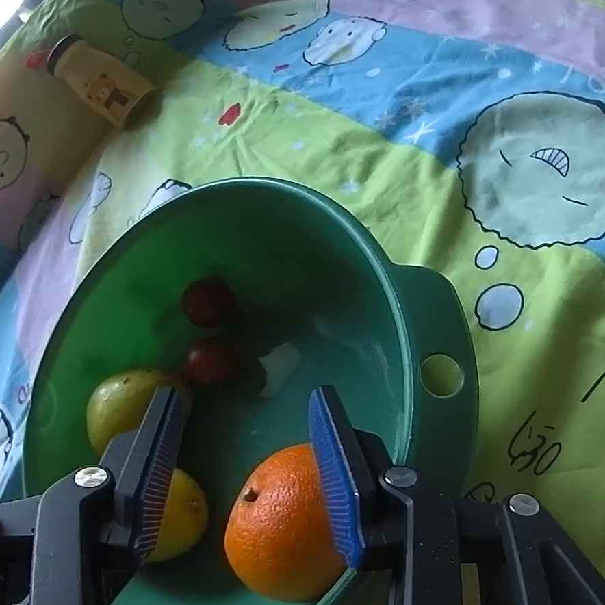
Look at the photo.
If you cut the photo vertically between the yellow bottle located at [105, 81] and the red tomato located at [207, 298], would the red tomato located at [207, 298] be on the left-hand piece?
no

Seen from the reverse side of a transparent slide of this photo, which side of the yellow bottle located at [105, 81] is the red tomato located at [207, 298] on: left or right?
left

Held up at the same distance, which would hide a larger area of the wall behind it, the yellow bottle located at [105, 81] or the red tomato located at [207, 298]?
the yellow bottle

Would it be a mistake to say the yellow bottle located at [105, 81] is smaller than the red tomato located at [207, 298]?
yes

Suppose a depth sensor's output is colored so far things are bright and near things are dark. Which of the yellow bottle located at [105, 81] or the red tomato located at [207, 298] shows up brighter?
the yellow bottle

